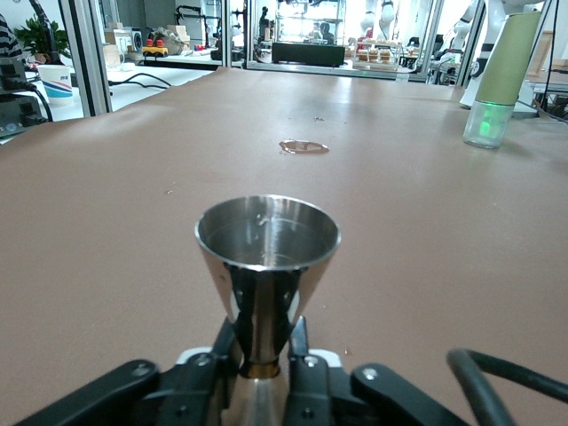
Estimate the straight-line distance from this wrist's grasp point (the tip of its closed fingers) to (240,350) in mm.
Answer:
23

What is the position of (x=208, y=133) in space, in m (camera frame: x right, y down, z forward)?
(-0.147, -0.155, 0.641)

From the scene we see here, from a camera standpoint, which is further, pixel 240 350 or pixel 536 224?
pixel 536 224

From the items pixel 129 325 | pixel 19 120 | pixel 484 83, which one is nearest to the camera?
pixel 129 325

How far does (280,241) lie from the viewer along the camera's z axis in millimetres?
133

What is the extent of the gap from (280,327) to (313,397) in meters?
0.028

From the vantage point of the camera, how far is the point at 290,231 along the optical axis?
5.18 inches

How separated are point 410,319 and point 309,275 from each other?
6.70 inches

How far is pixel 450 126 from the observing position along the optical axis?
845 mm

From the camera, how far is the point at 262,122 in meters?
0.750

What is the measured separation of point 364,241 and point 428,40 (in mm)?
2275

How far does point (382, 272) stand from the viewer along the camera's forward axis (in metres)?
0.291

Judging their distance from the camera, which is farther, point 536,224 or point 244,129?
point 244,129

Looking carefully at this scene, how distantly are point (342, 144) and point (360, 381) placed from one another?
0.568m

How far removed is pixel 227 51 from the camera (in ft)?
5.510

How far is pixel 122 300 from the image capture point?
0.794 feet

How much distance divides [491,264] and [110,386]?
1.046ft

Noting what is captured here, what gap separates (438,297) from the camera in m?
0.267

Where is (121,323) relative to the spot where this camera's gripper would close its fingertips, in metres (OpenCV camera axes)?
(-0.098, 0.007, 0.059)

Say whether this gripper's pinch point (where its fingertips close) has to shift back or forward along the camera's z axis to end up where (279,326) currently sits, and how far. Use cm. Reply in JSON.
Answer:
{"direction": "back", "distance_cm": 4.8}

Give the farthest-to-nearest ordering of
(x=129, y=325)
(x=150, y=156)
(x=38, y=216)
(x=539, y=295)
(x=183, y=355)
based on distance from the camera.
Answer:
(x=150, y=156)
(x=38, y=216)
(x=539, y=295)
(x=129, y=325)
(x=183, y=355)

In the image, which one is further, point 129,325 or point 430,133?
point 430,133

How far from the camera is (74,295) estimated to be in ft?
0.796

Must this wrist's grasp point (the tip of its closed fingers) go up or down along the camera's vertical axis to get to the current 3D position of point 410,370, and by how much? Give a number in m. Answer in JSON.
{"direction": "down", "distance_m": 0.030}

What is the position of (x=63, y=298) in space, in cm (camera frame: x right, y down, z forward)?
(-15.7, 5.8, 24.0)

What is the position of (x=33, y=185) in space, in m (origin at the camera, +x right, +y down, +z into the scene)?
(-0.297, -0.037, 0.399)

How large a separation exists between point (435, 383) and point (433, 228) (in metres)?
0.202
